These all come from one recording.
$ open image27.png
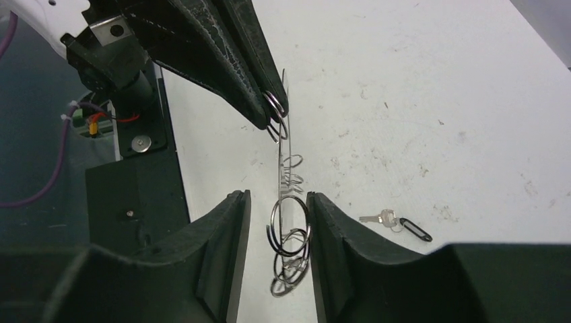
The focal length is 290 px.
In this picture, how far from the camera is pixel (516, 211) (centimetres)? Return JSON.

{"result_cm": 42.0}

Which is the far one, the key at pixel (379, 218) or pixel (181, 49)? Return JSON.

{"result": "key at pixel (379, 218)"}

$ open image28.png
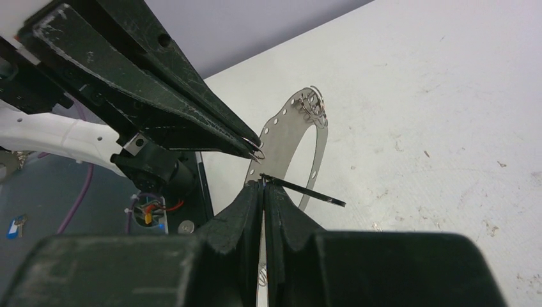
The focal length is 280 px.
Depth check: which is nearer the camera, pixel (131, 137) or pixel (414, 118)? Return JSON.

{"result": "pixel (131, 137)"}

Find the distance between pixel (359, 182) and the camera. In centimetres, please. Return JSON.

{"result_cm": 42.4}

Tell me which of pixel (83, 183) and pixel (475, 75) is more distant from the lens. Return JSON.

{"result": "pixel (83, 183)"}

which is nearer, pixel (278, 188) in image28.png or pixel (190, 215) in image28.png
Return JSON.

{"result": "pixel (278, 188) in image28.png"}

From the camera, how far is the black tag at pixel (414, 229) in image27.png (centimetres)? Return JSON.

{"result_cm": 40.7}

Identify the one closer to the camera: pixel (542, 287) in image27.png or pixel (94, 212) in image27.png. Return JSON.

{"result": "pixel (542, 287) in image27.png"}

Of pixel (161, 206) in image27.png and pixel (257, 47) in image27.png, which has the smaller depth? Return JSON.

{"result": "pixel (257, 47) in image27.png"}

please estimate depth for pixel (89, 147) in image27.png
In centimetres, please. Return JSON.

{"result_cm": 44.6}

